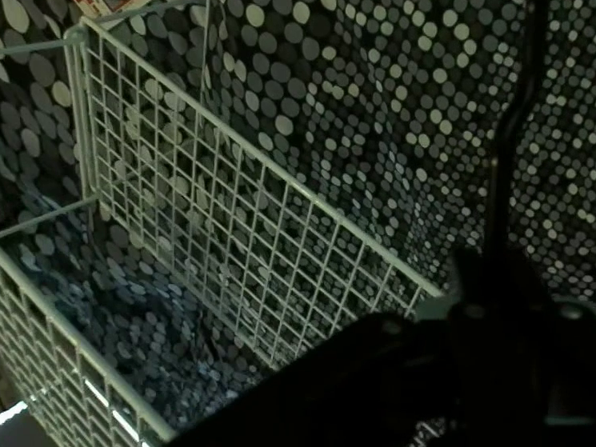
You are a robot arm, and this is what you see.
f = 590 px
> Tell which is farther away: the spot at <210, 12> or the spot at <456, 157>.
the spot at <210, 12>
> Who is nearer to the camera, the spot at <427, 361> or the spot at <327, 37>?
the spot at <427, 361>
> Which one's further back, the spot at <582, 45> or the spot at <36, 23>?
the spot at <36, 23>
> please estimate depth for the spot at <446, 29>
approx. 49.7 cm
